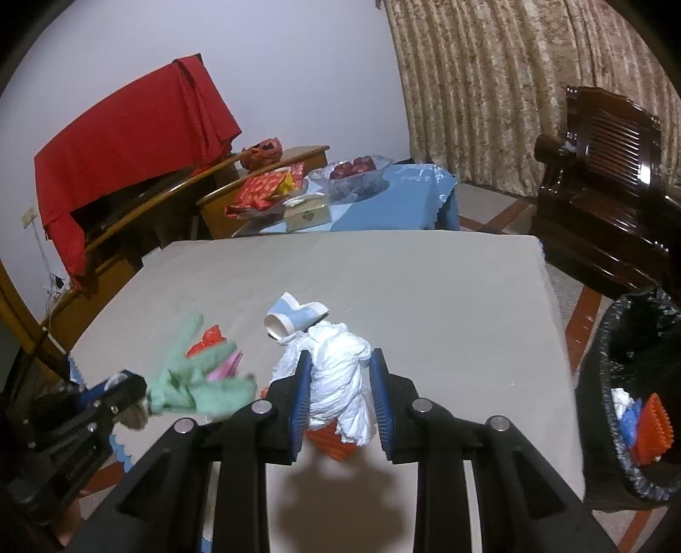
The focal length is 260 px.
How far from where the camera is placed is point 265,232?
2.329 ft

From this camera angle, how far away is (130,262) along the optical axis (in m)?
1.051

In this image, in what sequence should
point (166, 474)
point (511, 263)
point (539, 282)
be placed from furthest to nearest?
point (511, 263) → point (539, 282) → point (166, 474)

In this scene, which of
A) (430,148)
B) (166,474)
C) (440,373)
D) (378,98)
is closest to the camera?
(166,474)

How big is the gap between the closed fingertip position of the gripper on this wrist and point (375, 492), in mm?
171

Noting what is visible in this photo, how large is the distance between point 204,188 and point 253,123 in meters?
0.663

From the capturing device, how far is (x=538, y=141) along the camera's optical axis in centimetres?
77.8

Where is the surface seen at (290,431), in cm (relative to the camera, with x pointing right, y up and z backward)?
(-1.6, -4.3, -7.1)

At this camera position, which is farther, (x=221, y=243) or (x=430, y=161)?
(x=430, y=161)

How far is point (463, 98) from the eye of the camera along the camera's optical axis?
1528 mm

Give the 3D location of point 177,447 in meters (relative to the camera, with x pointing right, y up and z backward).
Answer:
(-0.047, -0.045, -0.054)

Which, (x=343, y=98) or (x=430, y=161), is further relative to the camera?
(x=430, y=161)

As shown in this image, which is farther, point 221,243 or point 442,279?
point 221,243

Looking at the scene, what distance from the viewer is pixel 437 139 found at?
1.996 m

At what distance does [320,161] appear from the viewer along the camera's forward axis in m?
1.406

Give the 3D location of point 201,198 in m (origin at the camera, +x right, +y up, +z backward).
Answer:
(-0.751, 0.491, -1.194)

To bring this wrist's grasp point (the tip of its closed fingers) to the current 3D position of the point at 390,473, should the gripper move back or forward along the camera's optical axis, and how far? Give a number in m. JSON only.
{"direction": "forward", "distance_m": 0.076}

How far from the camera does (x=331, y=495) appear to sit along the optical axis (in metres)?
0.197

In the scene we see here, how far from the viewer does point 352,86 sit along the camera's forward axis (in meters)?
1.681

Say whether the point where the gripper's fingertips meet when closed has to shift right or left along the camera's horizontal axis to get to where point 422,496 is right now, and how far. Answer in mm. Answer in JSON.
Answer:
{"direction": "right", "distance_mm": 19}

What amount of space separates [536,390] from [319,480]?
0.839 ft

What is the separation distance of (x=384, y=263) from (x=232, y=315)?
29.6cm

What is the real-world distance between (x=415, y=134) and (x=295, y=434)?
2713 millimetres

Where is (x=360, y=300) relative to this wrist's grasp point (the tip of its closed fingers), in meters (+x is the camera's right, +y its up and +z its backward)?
(0.028, 0.020, -0.277)

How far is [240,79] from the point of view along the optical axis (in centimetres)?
122.1

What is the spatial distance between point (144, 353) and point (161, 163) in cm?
108.9

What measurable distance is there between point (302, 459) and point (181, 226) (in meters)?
1.512
